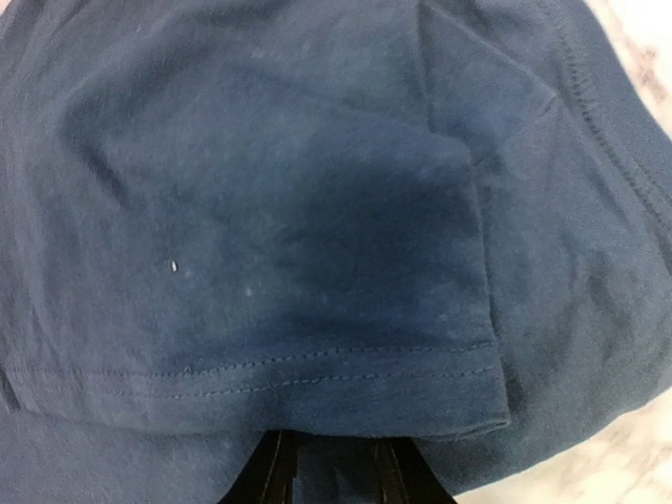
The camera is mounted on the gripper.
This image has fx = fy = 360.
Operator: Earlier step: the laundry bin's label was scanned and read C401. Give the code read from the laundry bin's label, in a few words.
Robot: C401
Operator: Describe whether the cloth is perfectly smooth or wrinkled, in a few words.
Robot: Slightly wrinkled
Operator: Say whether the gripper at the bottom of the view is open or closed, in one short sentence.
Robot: The gripper is open.
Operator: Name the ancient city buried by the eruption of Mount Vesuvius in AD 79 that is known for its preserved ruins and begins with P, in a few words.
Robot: Pompeii
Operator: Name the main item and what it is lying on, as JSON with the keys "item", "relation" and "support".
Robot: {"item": "blue garment", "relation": "on", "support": "white marble-patterned surface"}
Operator: How far is the stitched sleeve hem at 315,368 to the spot at 509,37?
Robot: Approx. 12.3 centimeters.
